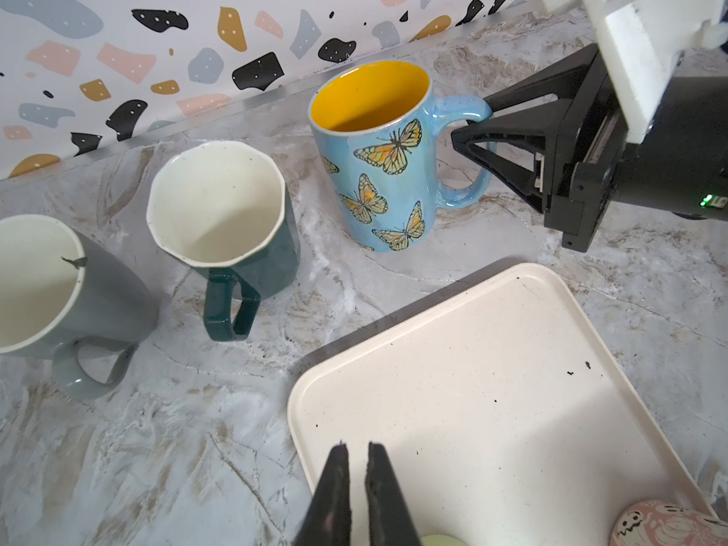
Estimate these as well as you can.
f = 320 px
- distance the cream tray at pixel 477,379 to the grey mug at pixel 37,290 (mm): 345
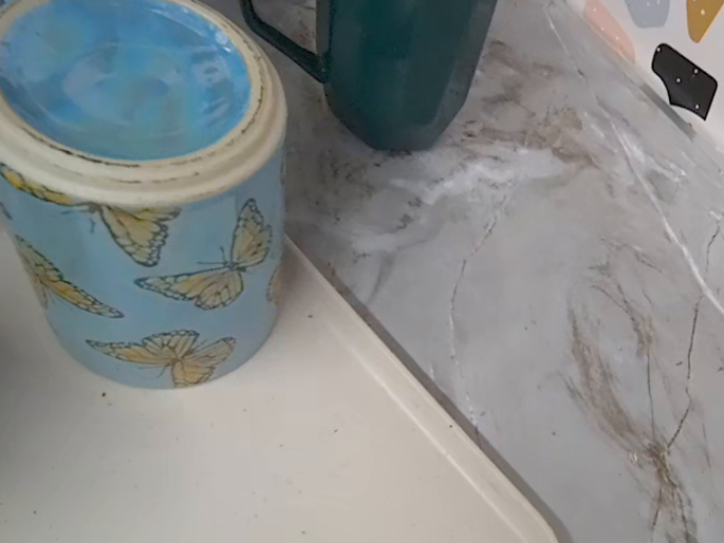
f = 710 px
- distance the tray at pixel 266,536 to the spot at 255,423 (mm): 45
